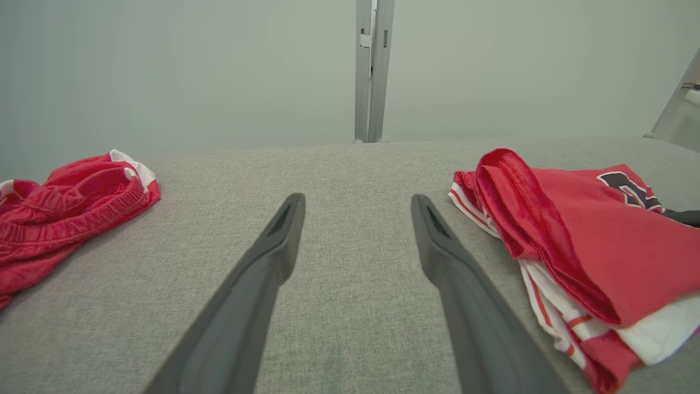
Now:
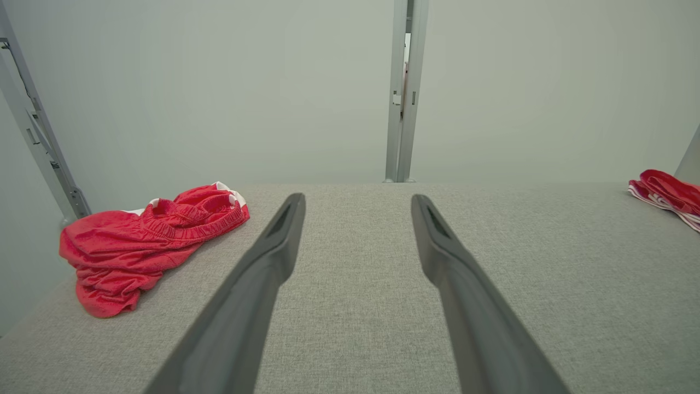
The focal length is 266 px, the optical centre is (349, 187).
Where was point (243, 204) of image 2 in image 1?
[150, 181]
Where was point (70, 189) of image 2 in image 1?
out of view
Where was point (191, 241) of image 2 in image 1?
[54, 243]
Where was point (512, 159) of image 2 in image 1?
[494, 113]
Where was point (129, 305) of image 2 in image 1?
out of view
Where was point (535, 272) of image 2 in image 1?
hidden
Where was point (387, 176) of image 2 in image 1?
[356, 136]
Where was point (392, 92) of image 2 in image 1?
[360, 30]
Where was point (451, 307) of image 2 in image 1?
on the gripper
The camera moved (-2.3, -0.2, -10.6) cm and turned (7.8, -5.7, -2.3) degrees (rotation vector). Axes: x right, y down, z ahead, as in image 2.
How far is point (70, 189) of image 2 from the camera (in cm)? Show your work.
Same point in image 1: out of view, so can't triangulate
Depth by eye ≈ 82.5 cm
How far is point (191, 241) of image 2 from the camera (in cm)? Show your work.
Same point in image 1: (54, 243)
Lens distortion: too large to triangulate
Depth by eye ≈ 31.7 cm
